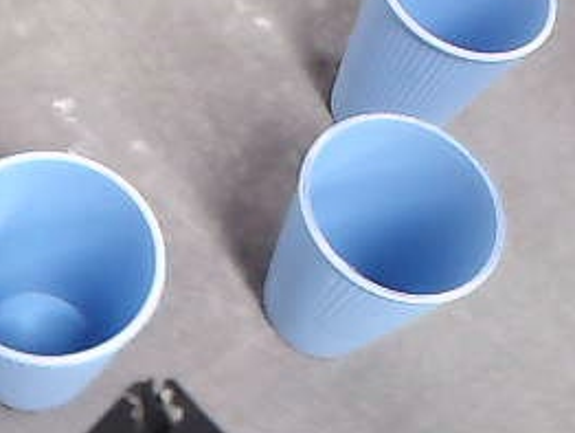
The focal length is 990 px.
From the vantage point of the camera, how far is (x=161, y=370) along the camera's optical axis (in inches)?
18.02

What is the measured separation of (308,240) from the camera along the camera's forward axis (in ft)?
1.273

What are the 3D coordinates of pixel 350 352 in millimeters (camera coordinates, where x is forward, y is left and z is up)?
(477, -29, -64)

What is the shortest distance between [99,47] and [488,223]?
0.241 metres

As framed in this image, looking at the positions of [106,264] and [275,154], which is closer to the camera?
[106,264]

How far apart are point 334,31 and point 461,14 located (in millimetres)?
82

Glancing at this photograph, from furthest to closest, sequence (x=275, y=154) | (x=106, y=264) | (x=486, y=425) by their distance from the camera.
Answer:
1. (x=275, y=154)
2. (x=486, y=425)
3. (x=106, y=264)

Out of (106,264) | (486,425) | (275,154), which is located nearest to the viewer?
(106,264)

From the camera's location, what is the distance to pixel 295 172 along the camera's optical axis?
0.527 metres

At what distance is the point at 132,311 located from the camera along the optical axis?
14.56 inches

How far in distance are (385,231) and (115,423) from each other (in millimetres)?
348

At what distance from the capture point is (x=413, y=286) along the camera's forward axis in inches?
17.43

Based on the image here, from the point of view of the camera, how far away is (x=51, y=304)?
17.78 inches

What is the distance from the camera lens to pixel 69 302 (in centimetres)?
45.3

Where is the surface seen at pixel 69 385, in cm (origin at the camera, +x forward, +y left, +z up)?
(37.8, 8.4, -6.6)

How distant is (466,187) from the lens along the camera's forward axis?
16.29 inches

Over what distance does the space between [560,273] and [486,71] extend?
130 millimetres

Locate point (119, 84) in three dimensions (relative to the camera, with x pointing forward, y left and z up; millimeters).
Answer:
(523, 89, 70)

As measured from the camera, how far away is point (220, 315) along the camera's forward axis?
47.8cm

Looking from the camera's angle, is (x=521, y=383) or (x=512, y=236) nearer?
(x=521, y=383)

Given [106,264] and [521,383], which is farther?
[521,383]

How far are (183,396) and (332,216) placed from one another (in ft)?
1.109
